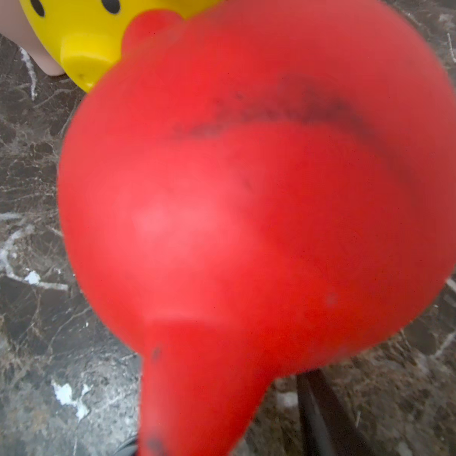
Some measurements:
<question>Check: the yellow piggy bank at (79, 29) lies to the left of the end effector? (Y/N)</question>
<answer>Y</answer>
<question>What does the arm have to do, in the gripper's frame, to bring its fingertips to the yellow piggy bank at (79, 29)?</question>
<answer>8.1 cm to the left, 11.1 cm up, 8.0 cm forward</answer>
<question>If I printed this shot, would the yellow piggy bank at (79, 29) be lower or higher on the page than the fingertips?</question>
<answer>higher</answer>
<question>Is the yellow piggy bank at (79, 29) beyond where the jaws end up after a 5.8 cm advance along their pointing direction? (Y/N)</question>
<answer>Y</answer>
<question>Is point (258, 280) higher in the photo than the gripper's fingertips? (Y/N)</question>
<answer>Y</answer>
